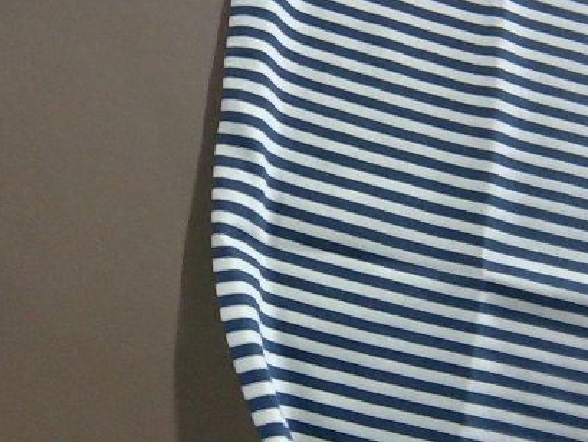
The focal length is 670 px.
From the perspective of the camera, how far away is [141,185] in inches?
7.28

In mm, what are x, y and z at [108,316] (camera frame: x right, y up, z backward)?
(-51, -26, -181)

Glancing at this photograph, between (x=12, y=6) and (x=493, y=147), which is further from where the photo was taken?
(x=493, y=147)

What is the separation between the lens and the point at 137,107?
0.610 feet

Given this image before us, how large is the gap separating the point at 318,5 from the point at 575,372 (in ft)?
0.428

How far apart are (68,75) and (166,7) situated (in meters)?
0.035

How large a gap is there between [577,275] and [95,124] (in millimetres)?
147

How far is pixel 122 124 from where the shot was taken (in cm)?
18.5

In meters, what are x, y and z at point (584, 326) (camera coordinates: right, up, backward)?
(0.084, -0.030, -0.205)

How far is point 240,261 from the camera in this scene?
0.184m

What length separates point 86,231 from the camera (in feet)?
0.595

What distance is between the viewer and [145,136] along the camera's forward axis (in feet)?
0.610

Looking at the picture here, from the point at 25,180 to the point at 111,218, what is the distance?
26 mm

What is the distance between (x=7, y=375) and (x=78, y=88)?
0.263 feet

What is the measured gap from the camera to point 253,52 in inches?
7.57

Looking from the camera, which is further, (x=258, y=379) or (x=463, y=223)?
(x=463, y=223)

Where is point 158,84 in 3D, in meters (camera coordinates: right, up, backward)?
(-0.039, 0.039, -0.187)

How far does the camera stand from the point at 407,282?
0.196 m

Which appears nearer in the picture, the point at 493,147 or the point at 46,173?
the point at 46,173

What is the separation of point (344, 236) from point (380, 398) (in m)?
0.045

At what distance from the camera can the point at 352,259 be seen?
19.4cm
